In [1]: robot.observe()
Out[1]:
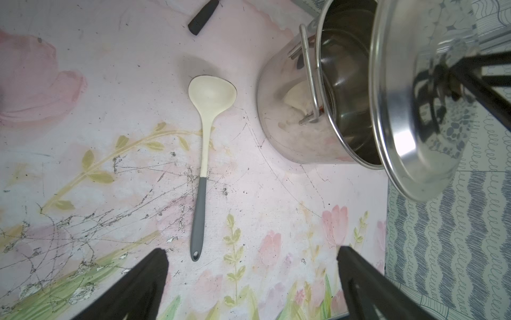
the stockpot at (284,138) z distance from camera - 326 millimetres
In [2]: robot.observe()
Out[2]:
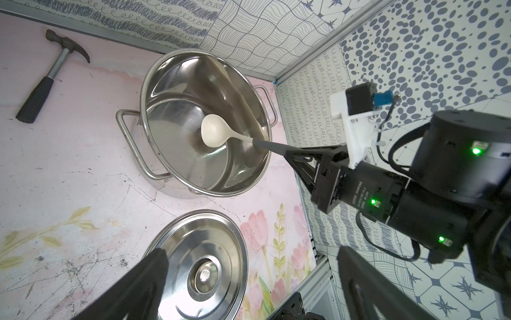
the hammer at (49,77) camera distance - 310 millimetres
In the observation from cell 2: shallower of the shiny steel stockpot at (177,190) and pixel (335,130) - The shiny steel stockpot at (177,190)
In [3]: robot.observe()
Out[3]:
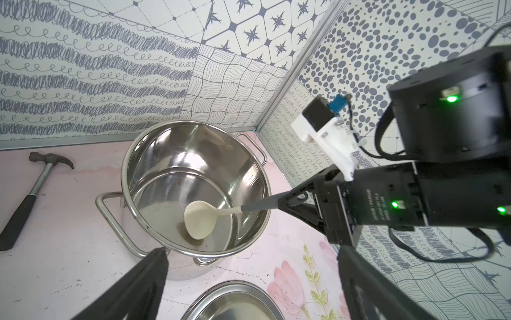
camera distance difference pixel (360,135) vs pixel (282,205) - 321 millimetres
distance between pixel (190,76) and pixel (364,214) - 482 millimetres
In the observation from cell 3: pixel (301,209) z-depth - 242 millimetres
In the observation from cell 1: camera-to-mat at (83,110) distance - 244 millimetres
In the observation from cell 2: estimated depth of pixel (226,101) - 466 millimetres
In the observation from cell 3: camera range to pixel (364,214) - 180 millimetres
